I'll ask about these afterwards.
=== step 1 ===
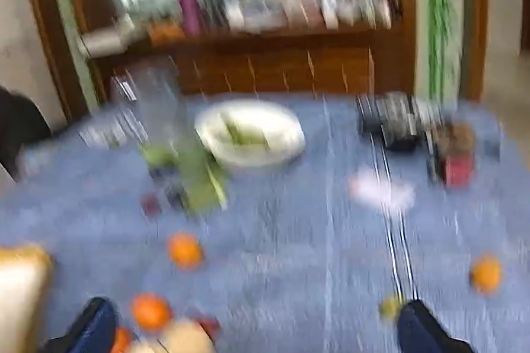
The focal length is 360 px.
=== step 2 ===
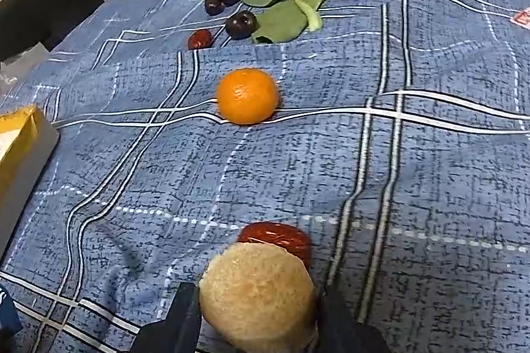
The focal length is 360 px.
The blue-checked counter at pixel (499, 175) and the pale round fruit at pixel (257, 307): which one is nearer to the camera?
The pale round fruit.

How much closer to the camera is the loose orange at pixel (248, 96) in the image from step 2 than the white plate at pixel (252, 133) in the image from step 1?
346 millimeters.

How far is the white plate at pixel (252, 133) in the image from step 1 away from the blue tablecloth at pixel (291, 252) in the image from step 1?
224 millimeters.

